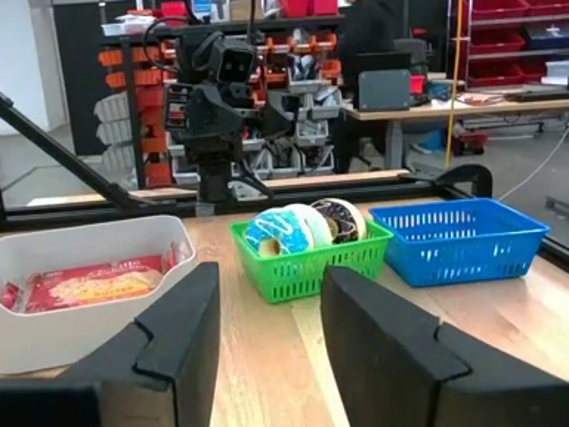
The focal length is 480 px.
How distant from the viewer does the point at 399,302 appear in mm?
87

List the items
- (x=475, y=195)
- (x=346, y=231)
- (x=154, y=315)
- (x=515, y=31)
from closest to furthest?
(x=154, y=315), (x=346, y=231), (x=475, y=195), (x=515, y=31)

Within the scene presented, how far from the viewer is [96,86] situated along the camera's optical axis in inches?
159.74

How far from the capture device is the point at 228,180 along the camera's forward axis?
0.76 meters

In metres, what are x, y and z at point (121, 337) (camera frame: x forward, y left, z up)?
(0.067, 0.024, -0.018)

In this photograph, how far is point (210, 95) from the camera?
54.7cm

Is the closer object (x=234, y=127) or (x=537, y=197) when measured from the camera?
(x=234, y=127)

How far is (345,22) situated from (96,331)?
2.40 meters

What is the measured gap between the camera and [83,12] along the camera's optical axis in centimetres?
393.9

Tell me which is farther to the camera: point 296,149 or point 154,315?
point 296,149

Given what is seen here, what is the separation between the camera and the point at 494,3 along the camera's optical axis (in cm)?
445.6

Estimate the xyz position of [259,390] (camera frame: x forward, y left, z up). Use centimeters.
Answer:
(37.0, 2.1, -13.6)

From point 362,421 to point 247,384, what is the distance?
0.31 metres

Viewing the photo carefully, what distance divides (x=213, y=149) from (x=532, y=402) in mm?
688

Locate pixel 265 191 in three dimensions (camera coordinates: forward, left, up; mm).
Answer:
(773, 34, 36)

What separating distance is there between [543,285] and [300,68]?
1.94 m

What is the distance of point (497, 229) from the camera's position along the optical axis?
589 mm

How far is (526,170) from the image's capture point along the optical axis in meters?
3.77

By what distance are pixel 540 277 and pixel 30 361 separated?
51.0cm

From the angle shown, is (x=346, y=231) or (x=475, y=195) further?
(x=475, y=195)

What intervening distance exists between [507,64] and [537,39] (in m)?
0.54

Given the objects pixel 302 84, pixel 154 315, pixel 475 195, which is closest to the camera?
pixel 154 315

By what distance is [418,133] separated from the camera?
8.704ft
